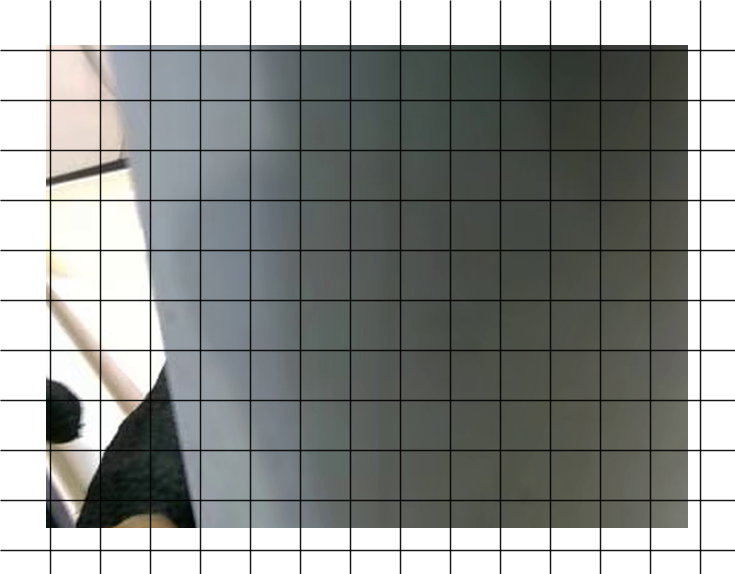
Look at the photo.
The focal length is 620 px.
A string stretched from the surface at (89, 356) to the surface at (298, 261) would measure 23.9 centimeters.
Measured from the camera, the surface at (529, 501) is 5.8 centimeters away.
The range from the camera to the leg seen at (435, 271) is 4.5 centimeters.
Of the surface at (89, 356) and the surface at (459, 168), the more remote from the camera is the surface at (89, 356).
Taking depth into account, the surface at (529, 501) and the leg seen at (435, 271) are 2.5 centimeters apart.
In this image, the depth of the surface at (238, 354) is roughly 5.3 centimeters.
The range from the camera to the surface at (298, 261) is 4.6 centimeters.
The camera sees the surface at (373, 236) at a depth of 4.4 centimeters.
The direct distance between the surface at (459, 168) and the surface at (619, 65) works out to 1.1 centimeters.
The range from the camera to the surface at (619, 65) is 3.9 centimeters.
